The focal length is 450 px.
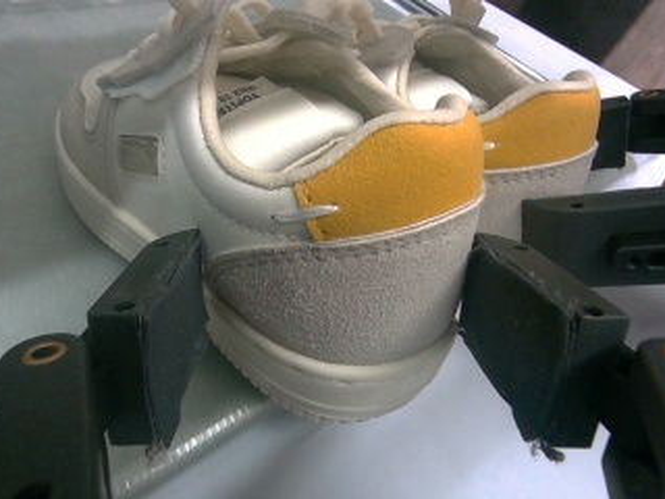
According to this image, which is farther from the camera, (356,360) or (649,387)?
(356,360)

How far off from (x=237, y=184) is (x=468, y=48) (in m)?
0.10

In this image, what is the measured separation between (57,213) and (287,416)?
0.336 ft

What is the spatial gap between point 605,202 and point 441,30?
0.07 meters

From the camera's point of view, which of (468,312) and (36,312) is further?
(36,312)

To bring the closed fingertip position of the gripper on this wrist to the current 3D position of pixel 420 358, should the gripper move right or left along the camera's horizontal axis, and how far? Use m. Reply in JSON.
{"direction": "right", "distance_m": 0.019}

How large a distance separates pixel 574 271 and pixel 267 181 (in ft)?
0.27

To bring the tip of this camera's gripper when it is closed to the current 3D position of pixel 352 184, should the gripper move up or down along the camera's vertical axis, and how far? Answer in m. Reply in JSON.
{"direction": "up", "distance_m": 0.018}

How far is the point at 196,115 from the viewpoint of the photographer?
0.08 m

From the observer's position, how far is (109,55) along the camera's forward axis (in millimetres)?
209

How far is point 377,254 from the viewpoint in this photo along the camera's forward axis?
9.5cm

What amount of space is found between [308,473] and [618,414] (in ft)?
0.26

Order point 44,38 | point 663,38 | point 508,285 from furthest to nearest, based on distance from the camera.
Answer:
1. point 663,38
2. point 44,38
3. point 508,285

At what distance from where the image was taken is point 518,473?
13.7 cm

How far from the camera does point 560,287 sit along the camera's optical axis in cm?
7.9

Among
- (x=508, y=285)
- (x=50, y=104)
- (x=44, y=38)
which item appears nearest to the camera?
(x=508, y=285)

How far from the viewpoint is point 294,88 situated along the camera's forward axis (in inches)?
4.01

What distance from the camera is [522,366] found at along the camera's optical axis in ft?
0.27

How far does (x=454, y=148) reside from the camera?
8.1 centimetres

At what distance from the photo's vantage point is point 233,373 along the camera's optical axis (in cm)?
12.8

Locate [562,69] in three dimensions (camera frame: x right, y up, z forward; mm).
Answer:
(171, 135, 352)

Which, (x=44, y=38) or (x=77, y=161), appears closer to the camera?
(x=77, y=161)

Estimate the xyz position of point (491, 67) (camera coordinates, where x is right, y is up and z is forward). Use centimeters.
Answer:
(4.7, 5.4, 13.8)

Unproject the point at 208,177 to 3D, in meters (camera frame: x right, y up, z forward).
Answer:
(-0.024, 0.014, 0.083)

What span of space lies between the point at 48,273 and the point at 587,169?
0.16 meters

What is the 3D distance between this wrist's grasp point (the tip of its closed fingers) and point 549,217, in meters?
0.06

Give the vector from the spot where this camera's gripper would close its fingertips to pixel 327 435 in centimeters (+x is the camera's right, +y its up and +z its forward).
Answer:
(-0.2, -4.6, 1.5)
